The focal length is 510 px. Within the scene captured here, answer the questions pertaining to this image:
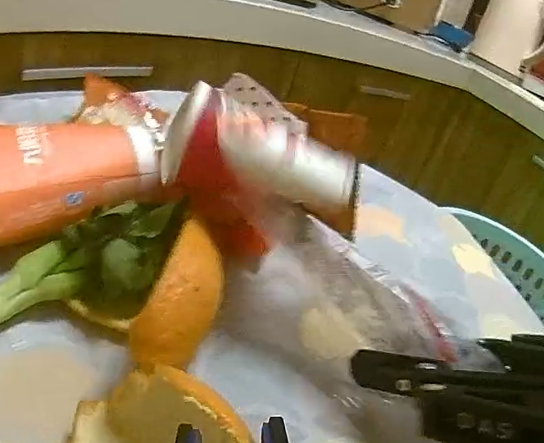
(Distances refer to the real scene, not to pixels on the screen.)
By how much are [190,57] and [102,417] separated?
47.3cm

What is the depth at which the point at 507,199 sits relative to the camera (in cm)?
92.0

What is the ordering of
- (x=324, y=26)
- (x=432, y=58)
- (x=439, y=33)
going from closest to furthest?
(x=324, y=26)
(x=432, y=58)
(x=439, y=33)

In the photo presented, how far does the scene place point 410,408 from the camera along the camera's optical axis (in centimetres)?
24.3

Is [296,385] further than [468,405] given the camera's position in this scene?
Yes

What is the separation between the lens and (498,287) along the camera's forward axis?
1.288 ft

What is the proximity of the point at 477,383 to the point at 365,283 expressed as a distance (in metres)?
0.065

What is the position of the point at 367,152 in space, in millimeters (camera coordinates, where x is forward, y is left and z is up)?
(896, -171, 128)

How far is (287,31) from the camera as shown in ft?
1.998

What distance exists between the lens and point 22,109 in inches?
14.10

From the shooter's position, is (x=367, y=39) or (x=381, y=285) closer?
(x=381, y=285)

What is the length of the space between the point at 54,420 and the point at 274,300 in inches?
5.51

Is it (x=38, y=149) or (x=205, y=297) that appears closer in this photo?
(x=205, y=297)

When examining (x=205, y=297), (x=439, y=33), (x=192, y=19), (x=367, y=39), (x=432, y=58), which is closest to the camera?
(x=205, y=297)

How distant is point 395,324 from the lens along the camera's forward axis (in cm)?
21.3

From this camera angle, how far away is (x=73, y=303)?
0.214 m

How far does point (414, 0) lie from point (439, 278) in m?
0.906

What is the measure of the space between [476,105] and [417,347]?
864 mm

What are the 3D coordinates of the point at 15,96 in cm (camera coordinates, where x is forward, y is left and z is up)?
(38.5, 21.5, 11.6)

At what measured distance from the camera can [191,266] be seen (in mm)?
197

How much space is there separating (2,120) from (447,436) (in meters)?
0.355

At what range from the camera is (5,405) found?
167mm

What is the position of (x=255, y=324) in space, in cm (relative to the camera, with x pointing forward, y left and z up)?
(25.6, 0.9, -5.3)
